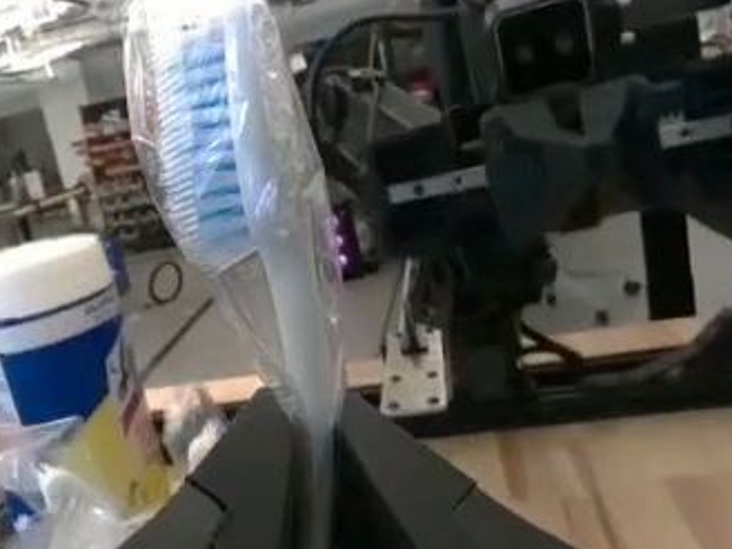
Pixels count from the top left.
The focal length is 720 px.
The surface at <446, 436>: how much farther than the wrapped blue toothbrush at pixel <219, 114>? Answer in meters. Round it.
0.47
The surface at <548, 258>: how much farther than the surface at <526, 516>? Answer in meters. Round it.
0.09
The surface at <466, 378>: how much farther than the surface at <466, 541>? Answer in meters. Round it.
0.50
The surface at <659, 18>: how much farther than the surface at <559, 518>? Answer in meters. Round it.
0.53
Distance between the wrapped blue toothbrush at pixel <219, 114> and the surface at <548, 258> please
Answer in meters. Round it.
0.48
